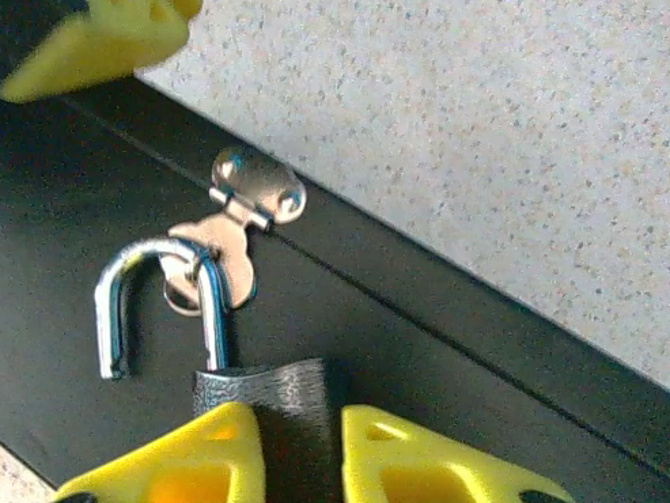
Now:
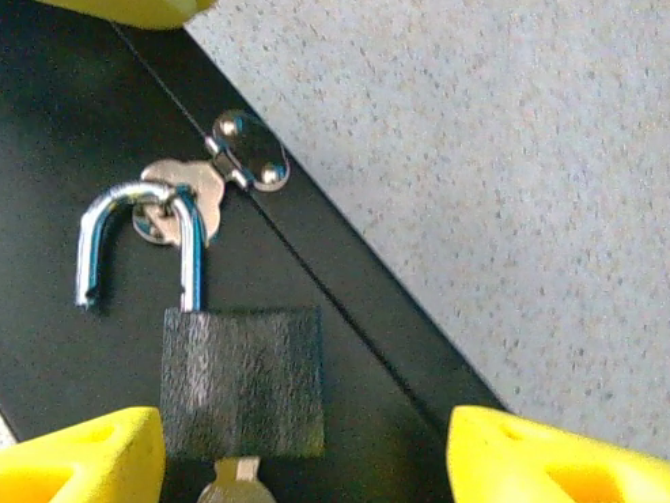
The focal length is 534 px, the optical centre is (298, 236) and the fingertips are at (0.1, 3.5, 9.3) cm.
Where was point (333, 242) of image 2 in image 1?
[374, 249]
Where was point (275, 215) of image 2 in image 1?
[306, 243]
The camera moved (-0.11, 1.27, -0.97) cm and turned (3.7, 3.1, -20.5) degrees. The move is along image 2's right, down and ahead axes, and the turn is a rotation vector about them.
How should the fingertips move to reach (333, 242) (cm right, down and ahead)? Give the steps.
In image 1: (374, 249)
Lens distortion: small
Corrected for the turn = (374, 249) rotated by (-3.7, -3.1, 20.5) degrees = (330, 303)
Parallax in y = 303 - 242 = 61 px
Pixels from centre = 303 - 236 = 67 px
Depth = (focal length · move down - pixels from centre · move ahead) / parallax = (534 · 1.27 - 67 · (-0.97)) / 61 = (678.18 - (-64.99)) / 61 = 743.17 / 61 = 12.2 cm
Right of the camera = (x - centre x) · depth / focal length = (333 - 298) · 12.2 / 534 = 0.8 cm
Down from the camera = (y - centre y) · depth / focal length = (242 - 236) · 12.2 / 534 = 0.1 cm
Offset = (right, down, depth) - fingertips = (0.8, 0.1, 12.2) - (0.1, 3.5, 9.3) = (0.7, -3.4, 2.9) cm
Would closing now pinch that exact spot? no
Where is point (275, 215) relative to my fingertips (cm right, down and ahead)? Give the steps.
In image 1: (306, 243)
Lens distortion: small
Corrected for the turn = (306, 243) rotated by (-3.7, -3.1, 20.5) degrees = (269, 274)
Parallax in y = 274 - 215 = 59 px
Pixels from centre = 274 - 236 = 38 px
Depth = (focal length · move down - pixels from centre · move ahead) / parallax = (534 · 1.27 - 38 · (-0.97)) / 59 = (678.18 - (-36.86)) / 59 = 715.04 / 59 = 12.1 cm
Right of the camera = (x - centre x) · depth / focal length = (275 - 298) · 12.1 / 534 = -0.5 cm
Down from the camera = (y - centre y) · depth / focal length = (215 - 236) · 12.1 / 534 = -0.5 cm
Offset = (right, down, depth) - fingertips = (-0.5, -0.5, 12.1) - (0.1, 3.5, 9.3) = (-0.6, -4.0, 2.8) cm
Would closing now pinch that exact spot? no
